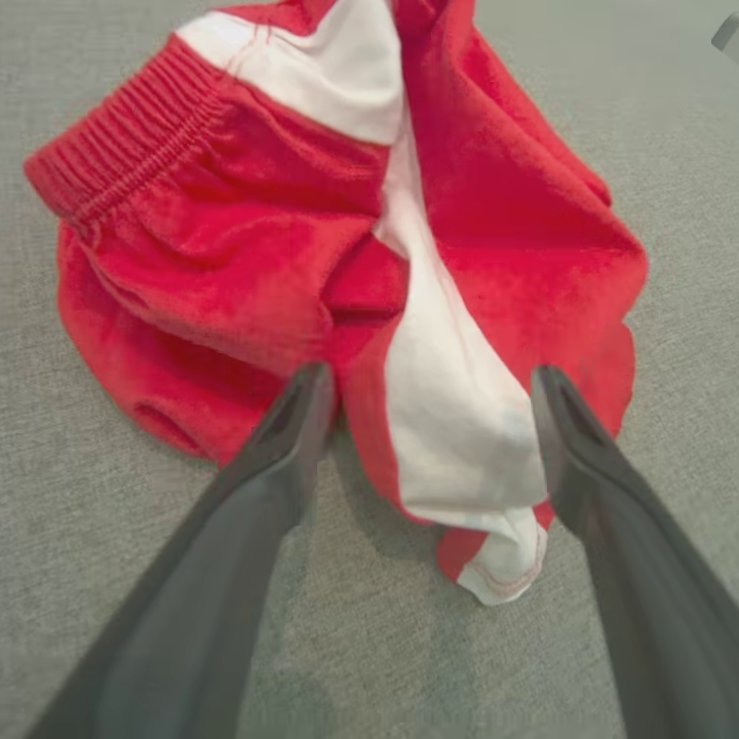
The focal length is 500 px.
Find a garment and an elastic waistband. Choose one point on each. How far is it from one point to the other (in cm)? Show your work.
Garment: pixel (321, 196), depth ≈ 12.9 cm
Elastic waistband: pixel (121, 145), depth ≈ 11.0 cm
Offset across the image ≈ 4.2 cm
Depth offset = 12.9 − 11.0 = 1.9 cm
Total distance = √(offset across the image² + depth offset²) = √(4.2² + 1.9²) = 4.6 cm
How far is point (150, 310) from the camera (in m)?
0.122
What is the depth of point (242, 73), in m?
0.111
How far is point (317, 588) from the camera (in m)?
0.147
